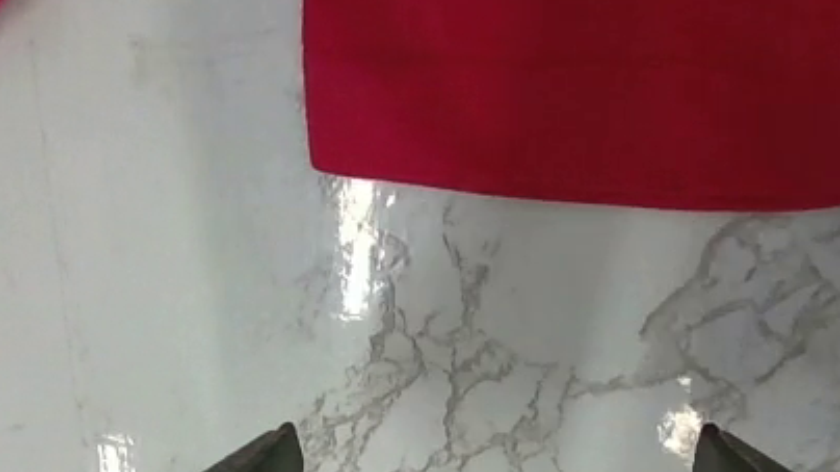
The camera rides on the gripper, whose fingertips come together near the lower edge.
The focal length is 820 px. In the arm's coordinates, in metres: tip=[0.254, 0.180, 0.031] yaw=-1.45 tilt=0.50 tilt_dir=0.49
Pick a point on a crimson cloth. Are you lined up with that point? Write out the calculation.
Crimson cloth: at (678, 23)
Spot straight below the gripper: (515, 400)
Error right in the image ≈ 0.027 m
Error up in the image ≈ 0.073 m
Image right, in the arm's axes = (cos(yaw), sin(yaw)) = (cos(-1.45), sin(-1.45)) = (0.121, -0.993)
Image up, in the arm's axes = (-sin(yaw), cos(yaw)) = (0.993, 0.121)
Move = error right × image right + error up × image up = 0.027 × (0.121, -0.993) + 0.073 × (0.993, 0.121) = (0.076, -0.018) m
New position = tip + move = (0.254, 0.180) + (0.076, -0.018) = (0.330, 0.162) m
Length of the move = √(0.076² + (-0.018)²) = 0.078 m
Lined up (within 0.02 m)? 0.078 ≥ 0.02, so no
